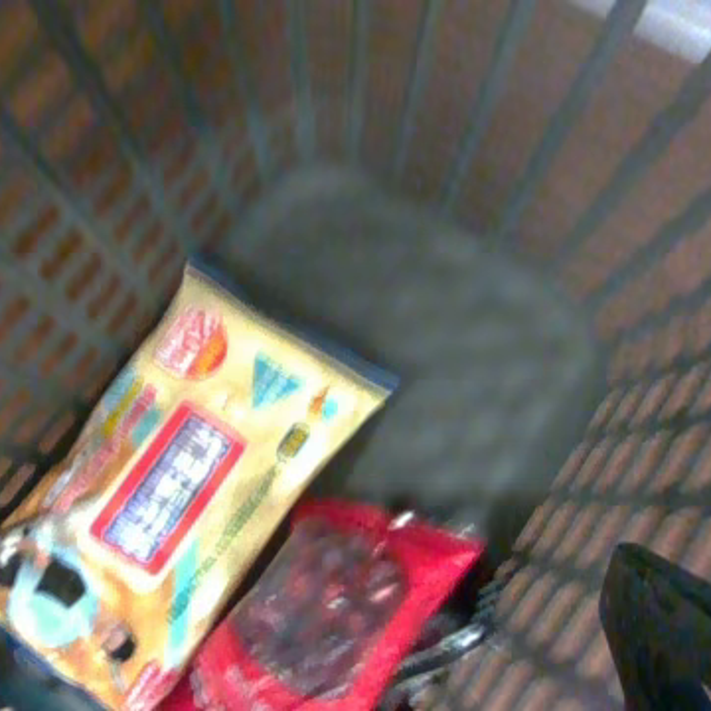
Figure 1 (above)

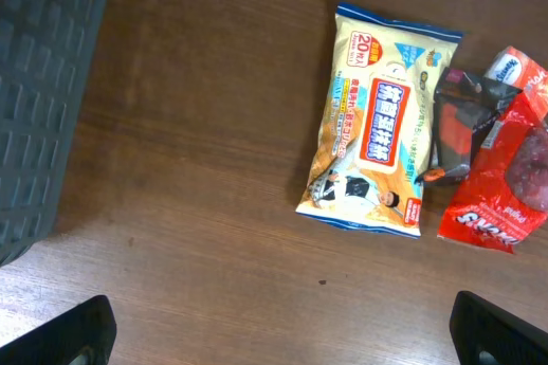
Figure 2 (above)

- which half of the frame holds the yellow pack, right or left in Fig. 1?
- left
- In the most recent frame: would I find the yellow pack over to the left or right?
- right
